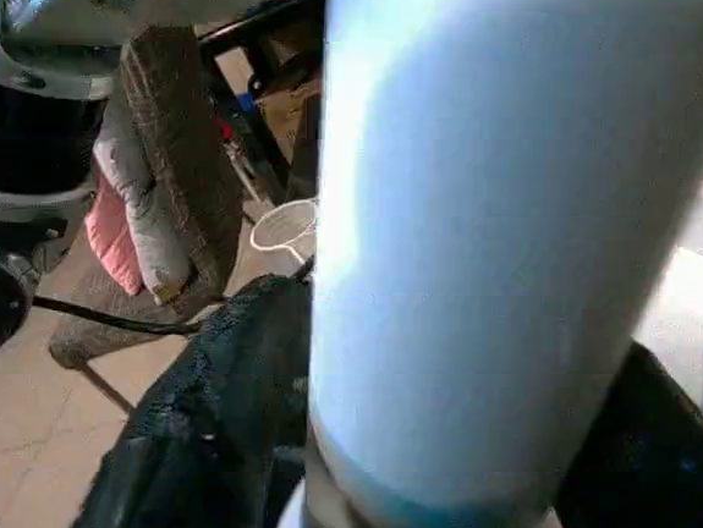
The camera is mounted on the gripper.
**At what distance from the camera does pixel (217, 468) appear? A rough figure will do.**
About 6 centimetres

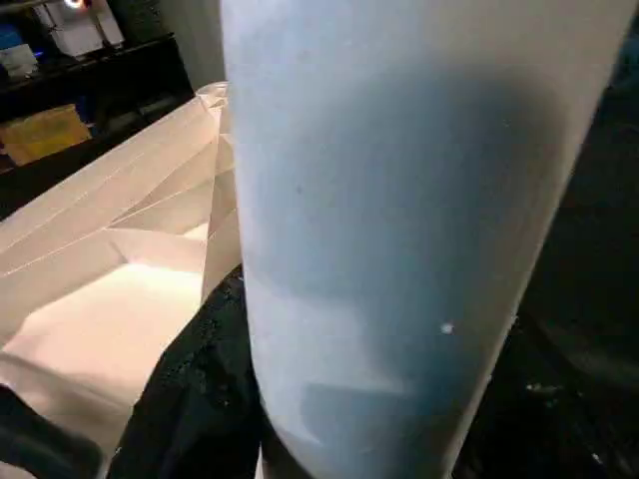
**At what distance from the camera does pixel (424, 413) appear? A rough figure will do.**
About 6 centimetres

